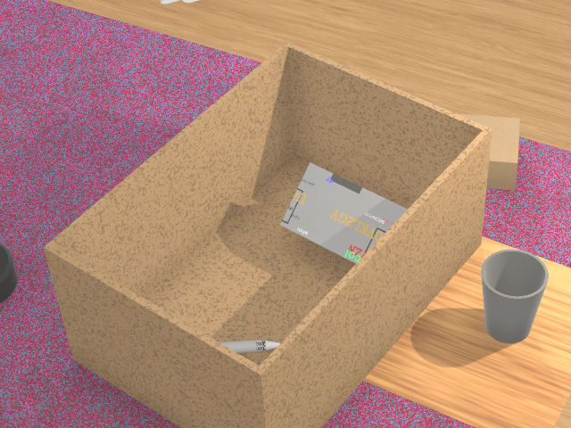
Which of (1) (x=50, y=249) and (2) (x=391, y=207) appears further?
(2) (x=391, y=207)

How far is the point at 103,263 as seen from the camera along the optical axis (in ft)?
4.09

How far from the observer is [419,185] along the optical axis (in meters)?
1.37

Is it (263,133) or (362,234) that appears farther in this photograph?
(263,133)

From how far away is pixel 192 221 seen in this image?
1.35 metres

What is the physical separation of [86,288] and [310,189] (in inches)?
11.37

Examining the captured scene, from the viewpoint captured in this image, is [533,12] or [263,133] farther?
[533,12]

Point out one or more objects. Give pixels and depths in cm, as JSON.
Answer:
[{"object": "cup", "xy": [512, 281], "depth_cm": 128.0}]

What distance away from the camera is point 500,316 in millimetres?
1243

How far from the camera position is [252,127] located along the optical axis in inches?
54.13

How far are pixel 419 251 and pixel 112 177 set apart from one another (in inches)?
16.84

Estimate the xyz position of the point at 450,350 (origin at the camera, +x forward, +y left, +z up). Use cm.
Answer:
(127.3, -16.9, -14.0)

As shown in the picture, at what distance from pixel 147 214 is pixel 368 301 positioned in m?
0.26

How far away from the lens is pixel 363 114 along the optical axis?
4.449 feet

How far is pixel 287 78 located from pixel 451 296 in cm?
30.5

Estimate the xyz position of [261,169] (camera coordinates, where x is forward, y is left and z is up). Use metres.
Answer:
(1.431, 0.027, 0.051)

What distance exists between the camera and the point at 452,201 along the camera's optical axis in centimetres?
124.9

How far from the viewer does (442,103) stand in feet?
9.47
